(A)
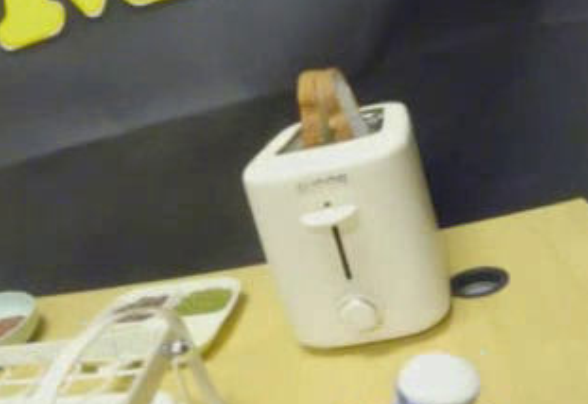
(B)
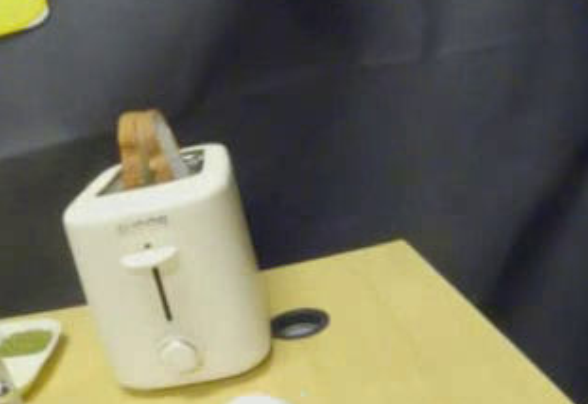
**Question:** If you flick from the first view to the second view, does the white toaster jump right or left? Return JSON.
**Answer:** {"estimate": "left"}

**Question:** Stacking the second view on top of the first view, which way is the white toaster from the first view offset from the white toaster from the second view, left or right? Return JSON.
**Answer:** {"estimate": "right"}

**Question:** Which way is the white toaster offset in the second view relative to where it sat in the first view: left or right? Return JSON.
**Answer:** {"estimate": "left"}

